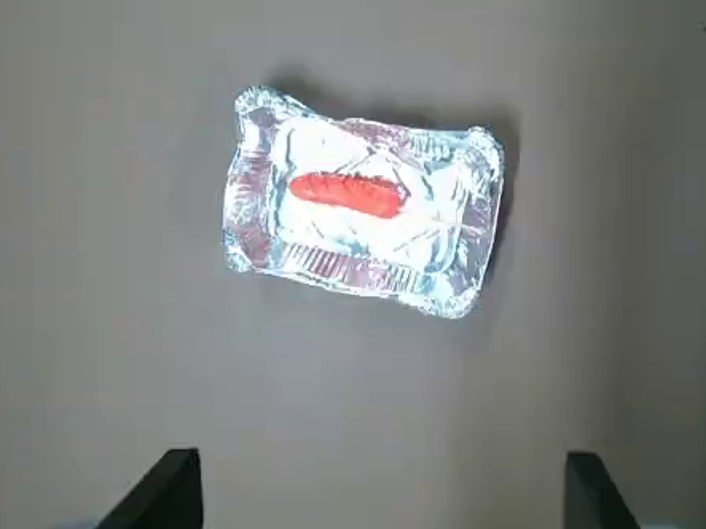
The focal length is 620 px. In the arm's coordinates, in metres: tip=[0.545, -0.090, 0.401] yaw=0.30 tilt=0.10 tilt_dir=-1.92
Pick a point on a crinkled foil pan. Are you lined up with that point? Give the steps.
Crinkled foil pan: pixel (469, 241)
Going straight down, the gripper lands at: (445, 227)
Offset right in the picture: about 0.021 m
Offset up in the picture: about -0.010 m
Picture right, in the arm's axes = (cos(yaw), sin(yaw)) = (cos(0.30), sin(0.30)) = (0.955, 0.296)
Picture up, in the arm's axes = (-sin(yaw), cos(yaw)) = (-0.296, 0.955)
Move = offset right * picture right + offset up * picture up = 0.021 * (0.955, 0.296) + (-0.010) * (-0.296, 0.955) = (0.023, -0.003) m
Goal = tip + move = (0.545, -0.090) + (0.023, -0.003) = (0.568, -0.093) m
Length of the move = sqrt(0.023^2 + (-0.003)^2) = 0.023 m
Lined up (within 0.02 m)? 0.023 >= 0.02, so no
